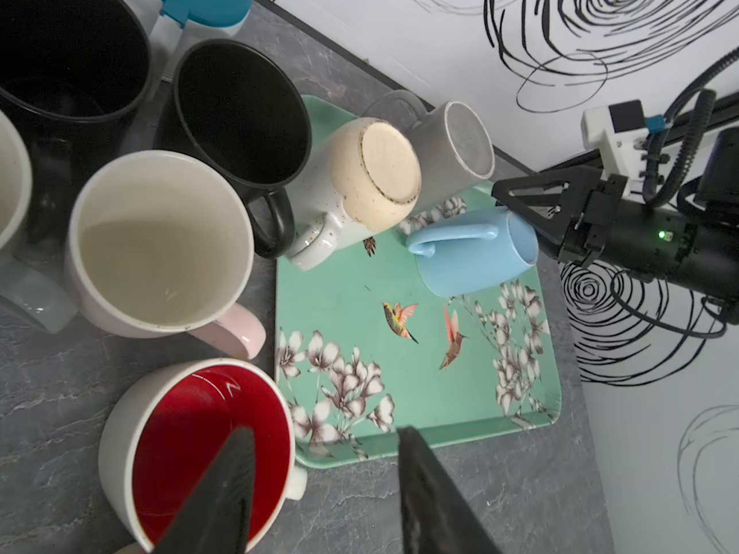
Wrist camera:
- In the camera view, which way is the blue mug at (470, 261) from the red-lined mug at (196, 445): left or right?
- Right
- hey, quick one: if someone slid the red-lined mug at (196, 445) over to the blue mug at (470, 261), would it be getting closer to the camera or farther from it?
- Farther
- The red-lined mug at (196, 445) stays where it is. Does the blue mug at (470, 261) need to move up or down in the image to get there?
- Down
